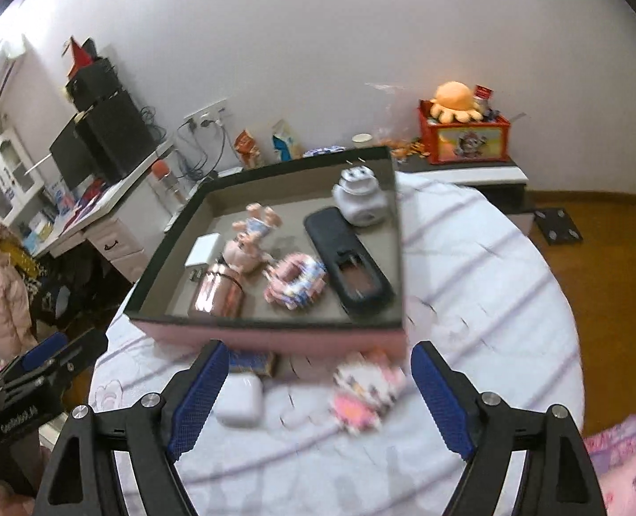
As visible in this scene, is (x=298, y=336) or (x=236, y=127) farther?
(x=236, y=127)

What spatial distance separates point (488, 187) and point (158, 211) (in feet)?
4.366

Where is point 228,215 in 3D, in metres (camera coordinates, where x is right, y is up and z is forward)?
(-0.137, 0.065, 0.400)

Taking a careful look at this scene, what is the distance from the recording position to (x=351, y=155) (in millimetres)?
323

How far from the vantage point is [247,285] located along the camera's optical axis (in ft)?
0.947

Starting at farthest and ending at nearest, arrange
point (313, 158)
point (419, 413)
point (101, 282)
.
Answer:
point (101, 282) → point (313, 158) → point (419, 413)

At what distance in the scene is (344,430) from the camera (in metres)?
0.166

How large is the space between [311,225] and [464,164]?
2.744 ft

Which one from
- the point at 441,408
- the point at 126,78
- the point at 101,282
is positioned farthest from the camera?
the point at 101,282

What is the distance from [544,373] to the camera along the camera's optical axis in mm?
139

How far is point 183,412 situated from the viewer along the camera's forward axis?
6.7cm

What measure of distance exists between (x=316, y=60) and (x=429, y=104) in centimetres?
46.0

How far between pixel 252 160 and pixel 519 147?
4.072 feet

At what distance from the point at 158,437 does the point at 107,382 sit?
316 millimetres

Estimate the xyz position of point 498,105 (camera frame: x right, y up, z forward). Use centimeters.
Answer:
(75.9, 66.1, 84.0)

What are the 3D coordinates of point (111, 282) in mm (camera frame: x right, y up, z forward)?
(-1425, -149, 1487)

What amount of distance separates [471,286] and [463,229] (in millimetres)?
72

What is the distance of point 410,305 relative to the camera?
221mm

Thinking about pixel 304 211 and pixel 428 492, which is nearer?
pixel 428 492

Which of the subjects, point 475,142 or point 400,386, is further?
point 475,142

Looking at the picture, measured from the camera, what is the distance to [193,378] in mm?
81

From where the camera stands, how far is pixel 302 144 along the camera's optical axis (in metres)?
1.144

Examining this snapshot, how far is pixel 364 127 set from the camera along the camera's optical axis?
1049 mm
